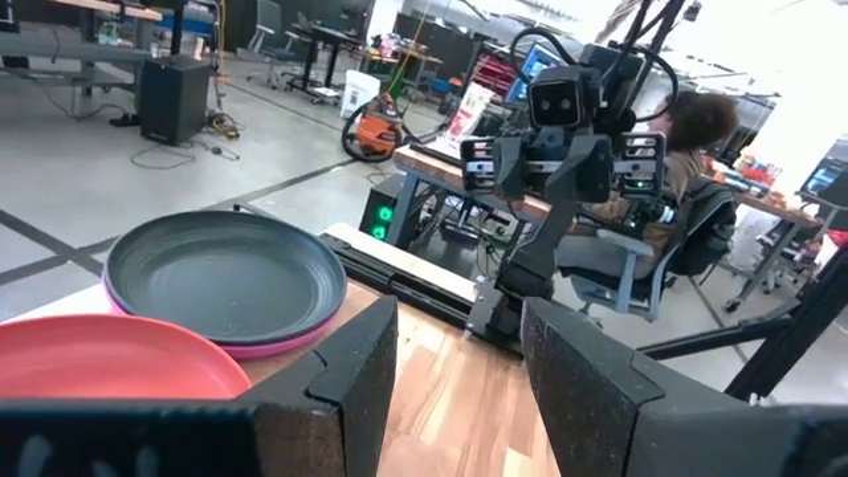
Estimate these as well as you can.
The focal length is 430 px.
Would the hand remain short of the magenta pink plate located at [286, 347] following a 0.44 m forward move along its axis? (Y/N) N
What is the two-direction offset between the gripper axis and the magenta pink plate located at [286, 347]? 0.121 m left, 0.138 m down
